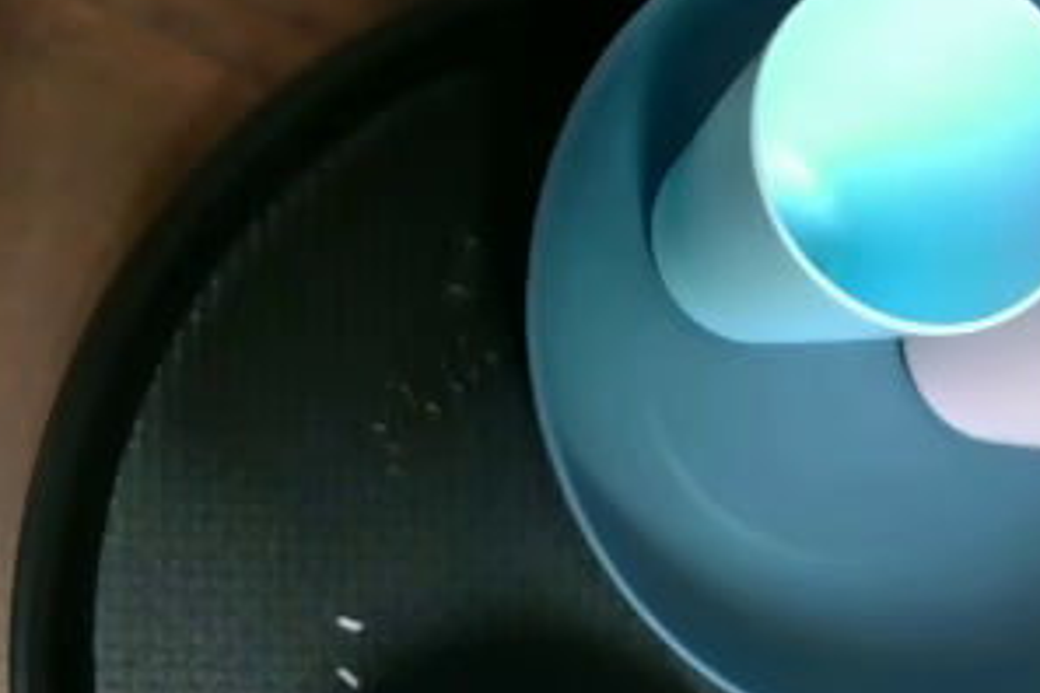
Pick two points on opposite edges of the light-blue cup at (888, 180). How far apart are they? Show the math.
Actual size ≈ 7.3 cm
Edges: (747, 72), (1039, 296)
Size in pixels = √((1039 − 747)² + (296 − 72)²) = 368 px
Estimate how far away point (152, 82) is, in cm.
28.6
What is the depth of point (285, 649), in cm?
28.1
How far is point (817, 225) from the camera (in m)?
0.295
